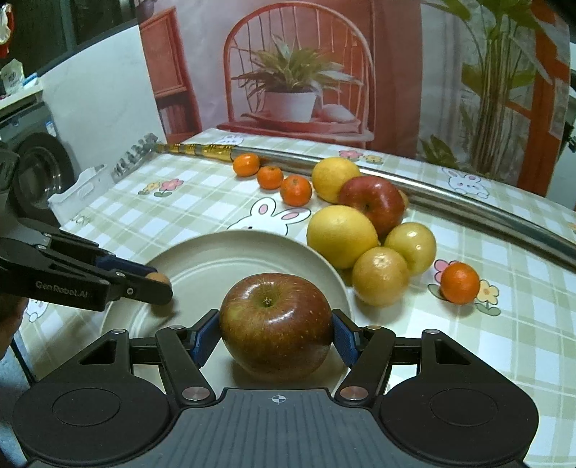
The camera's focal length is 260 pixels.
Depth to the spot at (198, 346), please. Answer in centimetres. 9.6
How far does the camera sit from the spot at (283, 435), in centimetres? 4.4
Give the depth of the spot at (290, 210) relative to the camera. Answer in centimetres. 31.1
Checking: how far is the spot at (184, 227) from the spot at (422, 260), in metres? 0.259
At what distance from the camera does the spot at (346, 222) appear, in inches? 8.3
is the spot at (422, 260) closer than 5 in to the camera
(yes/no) no
